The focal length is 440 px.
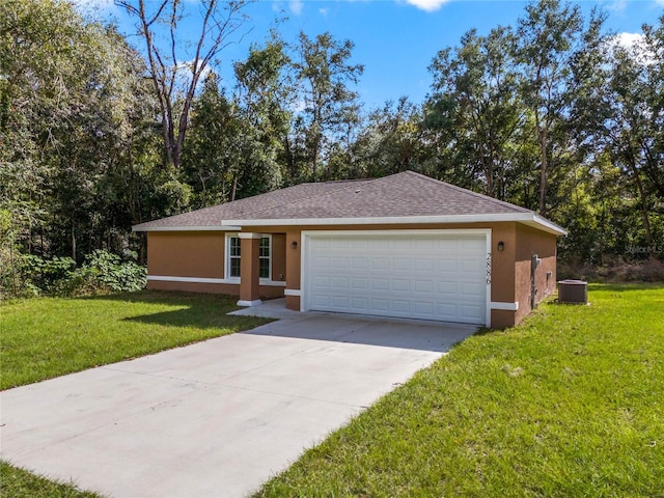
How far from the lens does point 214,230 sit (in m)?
14.5

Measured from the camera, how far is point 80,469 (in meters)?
3.41

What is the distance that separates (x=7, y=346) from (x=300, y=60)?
82.0ft

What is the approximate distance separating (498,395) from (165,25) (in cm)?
2377

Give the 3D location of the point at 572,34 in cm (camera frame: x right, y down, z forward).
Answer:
(1233, -1100, 2273)

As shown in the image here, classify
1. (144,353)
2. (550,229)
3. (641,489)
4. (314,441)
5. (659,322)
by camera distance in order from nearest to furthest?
(641,489)
(314,441)
(144,353)
(659,322)
(550,229)

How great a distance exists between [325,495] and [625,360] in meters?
5.26

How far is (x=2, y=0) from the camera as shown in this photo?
9.88m

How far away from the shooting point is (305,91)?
28109 mm

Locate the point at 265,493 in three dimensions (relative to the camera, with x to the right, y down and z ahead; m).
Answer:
(-0.47, 1.71, 3.10)

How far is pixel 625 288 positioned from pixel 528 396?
14.9 metres

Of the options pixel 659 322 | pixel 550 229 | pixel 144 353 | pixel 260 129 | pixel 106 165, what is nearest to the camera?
pixel 144 353

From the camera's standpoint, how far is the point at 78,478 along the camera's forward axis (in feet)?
10.8

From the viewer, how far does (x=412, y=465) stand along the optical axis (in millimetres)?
3406

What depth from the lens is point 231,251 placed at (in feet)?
47.4

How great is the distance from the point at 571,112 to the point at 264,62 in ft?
53.4

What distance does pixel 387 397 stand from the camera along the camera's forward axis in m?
4.89

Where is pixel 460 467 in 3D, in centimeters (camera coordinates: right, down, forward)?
(98, 166, 337)

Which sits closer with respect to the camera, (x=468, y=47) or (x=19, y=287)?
(x=19, y=287)

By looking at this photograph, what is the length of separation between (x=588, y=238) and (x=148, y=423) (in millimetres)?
25249

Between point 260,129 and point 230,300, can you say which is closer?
point 230,300

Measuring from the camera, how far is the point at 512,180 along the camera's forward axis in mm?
26969

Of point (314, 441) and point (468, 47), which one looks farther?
point (468, 47)
